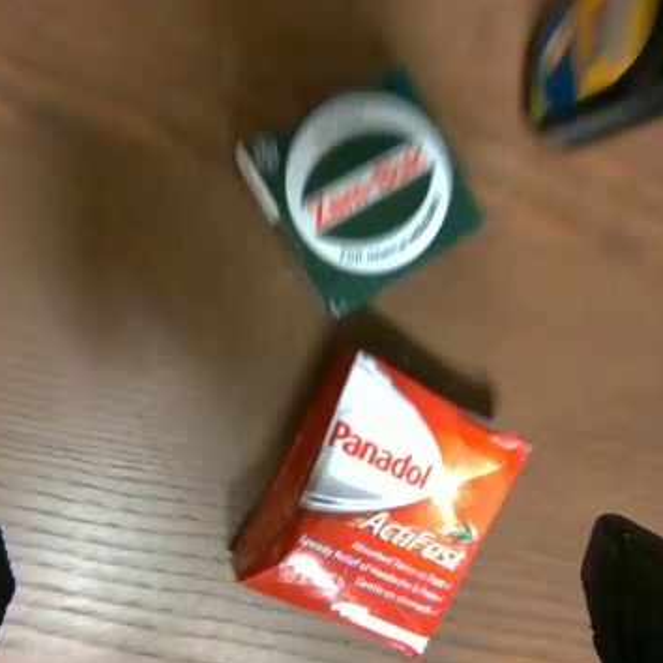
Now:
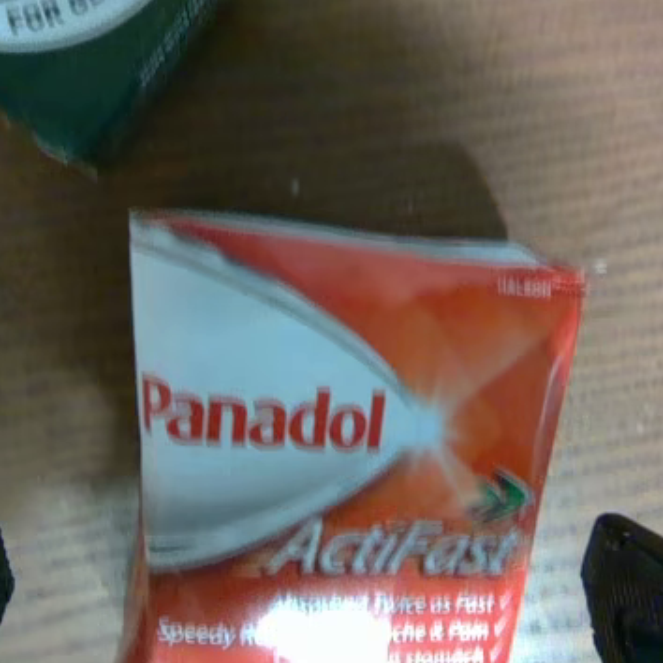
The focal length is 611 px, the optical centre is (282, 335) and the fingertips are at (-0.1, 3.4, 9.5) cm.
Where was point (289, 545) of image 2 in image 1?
[371, 519]
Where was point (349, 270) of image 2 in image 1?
[436, 408]
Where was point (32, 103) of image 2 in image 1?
[333, 289]
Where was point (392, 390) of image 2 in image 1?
[436, 466]
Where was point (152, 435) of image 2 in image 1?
[333, 446]
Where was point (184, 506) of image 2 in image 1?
[336, 483]
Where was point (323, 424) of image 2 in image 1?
[404, 469]
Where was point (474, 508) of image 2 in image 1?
[451, 534]
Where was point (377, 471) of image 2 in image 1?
[418, 499]
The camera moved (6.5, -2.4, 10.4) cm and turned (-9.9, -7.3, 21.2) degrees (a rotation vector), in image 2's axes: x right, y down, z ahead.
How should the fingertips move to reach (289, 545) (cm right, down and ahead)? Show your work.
In image 1: (371, 519)
Lens distortion: small
With the camera's turn undone = (371, 519) rotated by (9.9, 7.3, -21.2) degrees = (489, 356)
Parallax in x = 489 − 289 = 200 px
Pixels from centre = 489 − 282 = 207 px
Depth = (focal length × move right − pixels from centre × move ahead) ÷ parallax = (611 × 6.5 − 207 × 10.4) ÷ 200 = (3971.5 − 2152.8) ÷ 200 = 1818.7 ÷ 200 = 9.1 cm
Right of the camera = (x − centre x) × depth ÷ focal length = (289 − 282) × 9.1 ÷ 611 = 0.1 cm
Down from the camera = (y − centre y) × depth ÷ focal length = (545 − 335) × 9.1 ÷ 611 = 3.1 cm
From the fingertips = (right, down, depth) − fingertips = (0.1, 3.1, 9.1) − (-0.1, 3.4, 9.5) = (0.2, -0.3, -0.4) cm
Between the fingers? yes
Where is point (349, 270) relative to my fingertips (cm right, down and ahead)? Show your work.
In image 1: (436, 408)
Lens distortion: small
With the camera's turn undone = (436, 408) rotated by (9.9, 7.3, -21.2) degrees = (518, 227)
Parallax in x = 518 − 349 = 169 px
Pixels from centre = 518 − 282 = 236 px
Depth = (focal length × move right − pixels from centre × move ahead) ÷ parallax = (611 × 6.5 − 236 × 10.4) ÷ 169 = (3971.5 − 2454.4) ÷ 169 = 1517.1 ÷ 169 = 9.0 cm
Right of the camera = (x − centre x) × depth ÷ focal length = (349 − 282) × 9.0 ÷ 611 = 1.0 cm
Down from the camera = (y − centre y) × depth ÷ focal length = (270 − 335) × 9.0 ÷ 611 = -1.0 cm
From the fingertips = (right, down, depth) − fingertips = (1.0, -1.0, 9.0) − (-0.1, 3.4, 9.5) = (1.1, -4.4, -0.5) cm
Between the fingers? no
